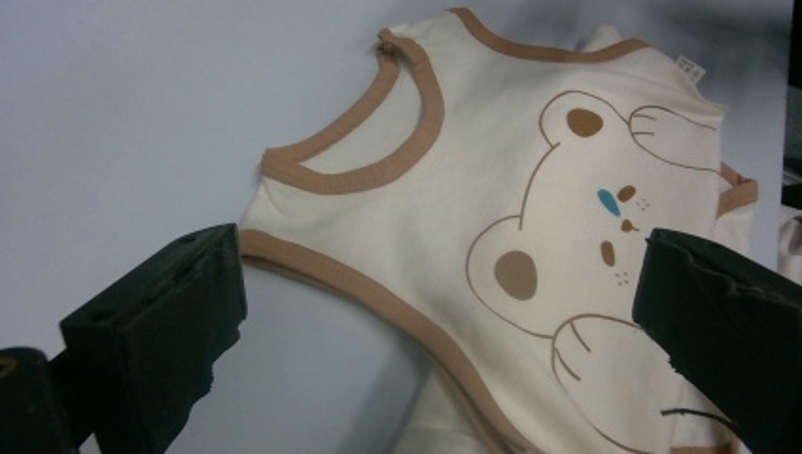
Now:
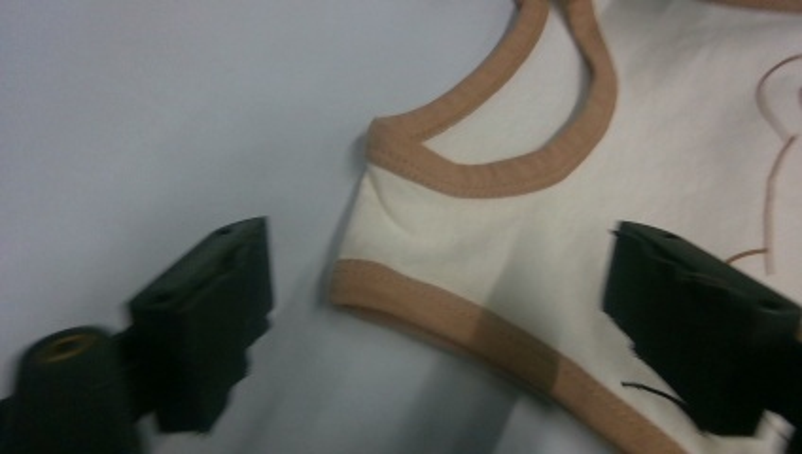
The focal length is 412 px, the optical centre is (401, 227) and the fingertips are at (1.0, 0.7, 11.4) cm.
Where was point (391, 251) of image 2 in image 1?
[272, 225]
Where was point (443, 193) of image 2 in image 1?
[311, 192]
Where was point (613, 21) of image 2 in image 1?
[448, 74]
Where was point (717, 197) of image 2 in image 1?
[497, 185]
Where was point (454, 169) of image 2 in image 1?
[320, 177]
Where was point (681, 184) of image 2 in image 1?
[477, 178]
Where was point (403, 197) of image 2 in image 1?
[284, 195]
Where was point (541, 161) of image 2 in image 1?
[378, 170]
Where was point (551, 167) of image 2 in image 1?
[385, 173]
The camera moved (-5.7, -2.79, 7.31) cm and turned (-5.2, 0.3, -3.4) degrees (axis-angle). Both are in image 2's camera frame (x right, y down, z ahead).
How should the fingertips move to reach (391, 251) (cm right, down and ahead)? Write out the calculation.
Same point in image 1: (272, 225)
Lens distortion: small
With the camera's turn undone = (272, 225) rotated by (5.2, -0.3, 3.4) degrees = (270, 180)
Parallax in x = 270 - 391 = -121 px
Pixels from centre = 270 - 401 = -131 px
Depth = (focal length * move right - pixels from centre * move ahead) / parallax = (412 * (-5.7) - (-131) * 7.31) / (-121) = (-2348.4 - (-957.61)) / (-121) = -1390.79 / (-121) = 11.5 cm
Right of the camera = (x - centre x) * depth / focal length = (391 - 401) * 11.5 / 412 = -0.3 cm
Down from the camera = (y - centre y) * depth / focal length = (251 - 227) * 11.5 / 412 = 0.7 cm
From the fingertips = (right, down, depth) - fingertips = (-0.3, 0.7, 11.5) - (1.0, 0.7, 11.4) = (-1.3, 0.0, 0.1) cm
Would closing now pinch that exact spot? yes
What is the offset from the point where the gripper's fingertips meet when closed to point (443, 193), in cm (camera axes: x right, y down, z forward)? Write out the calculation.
Same point in image 1: (311, 192)
Lens distortion: small
With the camera's turn undone = (311, 192) rotated by (5.2, -0.3, 3.4) degrees = (311, 148)
Parallax in x = 311 - 443 = -132 px
Pixels from centre = 311 - 401 = -90 px
Depth = (focal length * move right - pixels from centre * move ahead) / parallax = (412 * (-5.7) - (-90) * 7.31) / (-132) = (-2348.4 - (-657.9)) / (-132) = -1690.5 / (-132) = 12.8 cm
Right of the camera = (x - centre x) * depth / focal length = (443 - 401) * 12.8 / 412 = 1.3 cm
Down from the camera = (y - centre y) * depth / focal length = (193 - 227) * 12.8 / 412 = -1.1 cm
From the fingertips = (right, down, depth) - fingertips = (1.3, -1.1, 12.8) - (1.0, 0.7, 11.4) = (0.3, -1.8, 1.4) cm
Would closing now pinch that exact spot? no
